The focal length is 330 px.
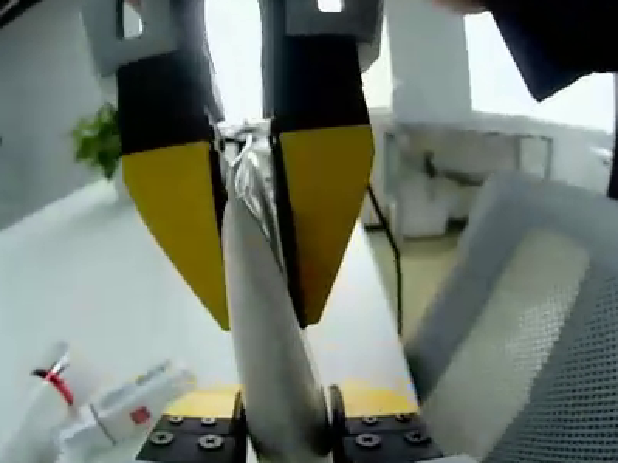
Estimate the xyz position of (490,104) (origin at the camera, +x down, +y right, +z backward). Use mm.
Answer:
(-849, 1224, -1846)

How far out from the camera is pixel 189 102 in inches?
2.48

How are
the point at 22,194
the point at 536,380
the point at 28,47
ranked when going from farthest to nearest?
the point at 22,194 → the point at 28,47 → the point at 536,380

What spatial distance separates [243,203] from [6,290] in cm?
61.1

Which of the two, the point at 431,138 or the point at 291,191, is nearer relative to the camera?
the point at 291,191

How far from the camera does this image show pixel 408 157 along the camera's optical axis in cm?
188.8

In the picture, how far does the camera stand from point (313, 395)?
0.252 ft

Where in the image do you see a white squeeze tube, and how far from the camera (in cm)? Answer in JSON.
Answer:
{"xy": [270, 329], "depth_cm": 6.8}

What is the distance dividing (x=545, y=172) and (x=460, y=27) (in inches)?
44.33

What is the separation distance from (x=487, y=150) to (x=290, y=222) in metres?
2.185

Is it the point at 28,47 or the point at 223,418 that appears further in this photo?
the point at 28,47

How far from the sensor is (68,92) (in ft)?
6.081

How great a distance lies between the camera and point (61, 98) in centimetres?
185.3

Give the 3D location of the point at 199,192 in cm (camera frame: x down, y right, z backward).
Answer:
(-0.8, -2.3, -6.6)

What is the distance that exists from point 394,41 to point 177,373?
209.1 cm

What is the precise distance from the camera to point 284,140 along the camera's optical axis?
66 mm

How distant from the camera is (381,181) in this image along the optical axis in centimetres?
204.5

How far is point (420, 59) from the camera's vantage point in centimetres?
177.6
